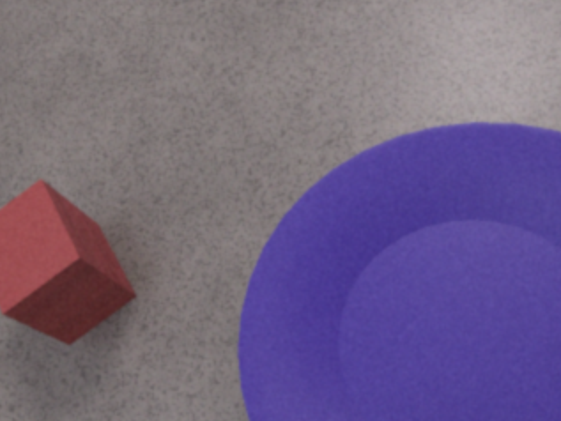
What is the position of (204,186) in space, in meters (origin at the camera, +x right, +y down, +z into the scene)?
(-0.039, -0.012, 0.331)

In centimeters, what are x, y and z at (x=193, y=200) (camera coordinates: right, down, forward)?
(-4.4, -0.5, 32.9)

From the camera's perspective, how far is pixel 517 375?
0.821 feet

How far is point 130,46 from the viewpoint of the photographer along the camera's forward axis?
15.37 inches

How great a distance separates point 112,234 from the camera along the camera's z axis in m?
0.335

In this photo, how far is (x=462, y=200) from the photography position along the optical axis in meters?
0.282

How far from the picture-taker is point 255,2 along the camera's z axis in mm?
376

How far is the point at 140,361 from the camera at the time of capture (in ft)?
0.982

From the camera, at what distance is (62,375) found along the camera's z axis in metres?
0.308

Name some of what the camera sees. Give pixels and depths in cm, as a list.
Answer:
- plate (510,358): 25.4 cm
- block (52,264): 27.3 cm

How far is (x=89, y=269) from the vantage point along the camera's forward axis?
0.918 feet
